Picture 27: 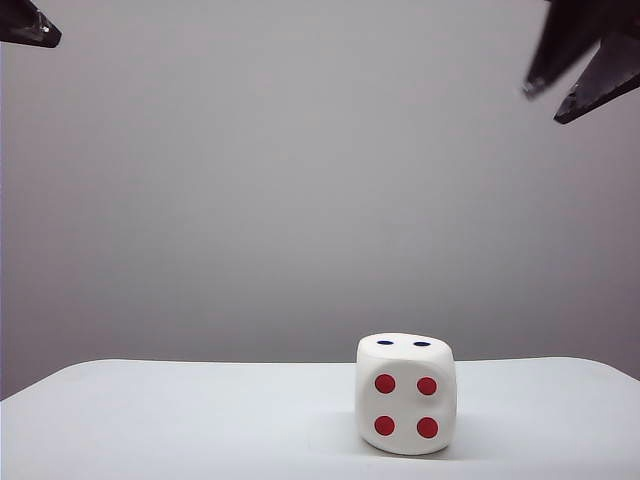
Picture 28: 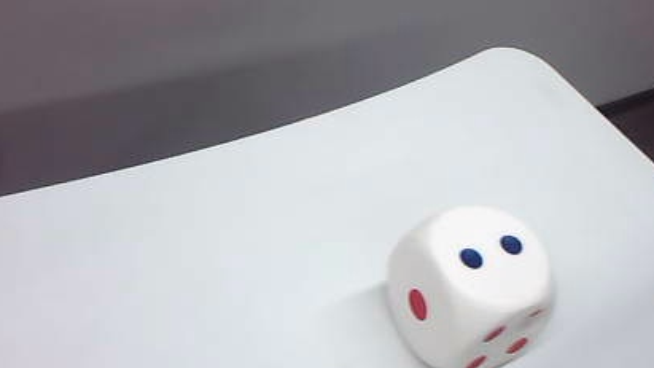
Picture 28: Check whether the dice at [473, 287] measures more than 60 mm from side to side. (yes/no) Yes.
